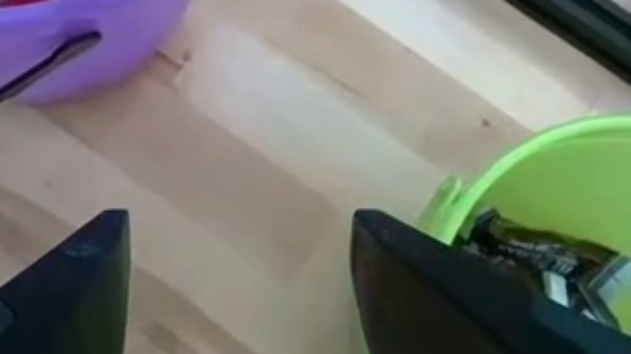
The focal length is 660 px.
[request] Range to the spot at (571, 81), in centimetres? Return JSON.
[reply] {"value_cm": 35.5}
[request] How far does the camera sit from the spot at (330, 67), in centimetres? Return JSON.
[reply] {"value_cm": 32.3}
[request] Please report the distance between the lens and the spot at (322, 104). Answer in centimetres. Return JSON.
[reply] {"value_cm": 31.9}
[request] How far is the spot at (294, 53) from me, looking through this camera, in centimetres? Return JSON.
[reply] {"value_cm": 31.9}
